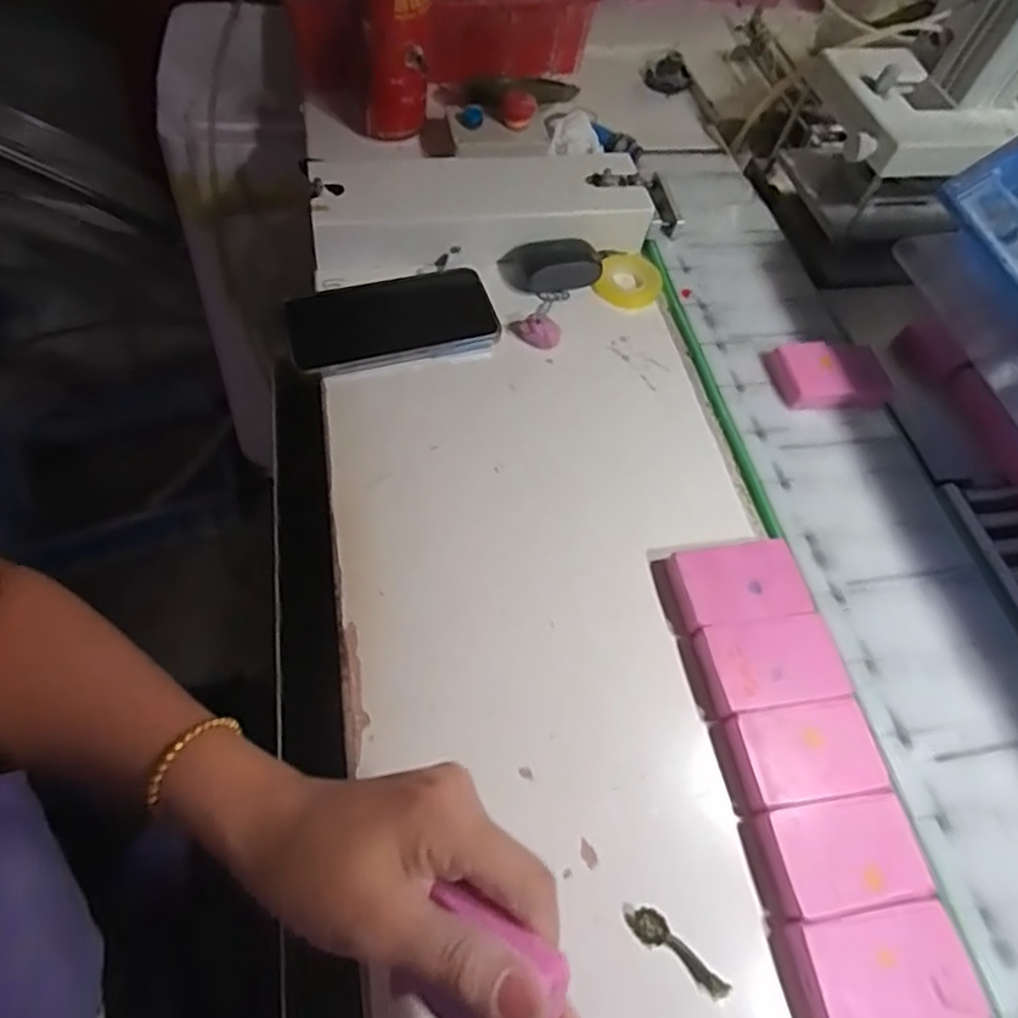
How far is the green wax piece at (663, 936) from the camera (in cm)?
31.0
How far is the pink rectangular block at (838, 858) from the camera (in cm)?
33.2
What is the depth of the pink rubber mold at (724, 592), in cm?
40.5
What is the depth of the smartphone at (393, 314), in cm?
50.7
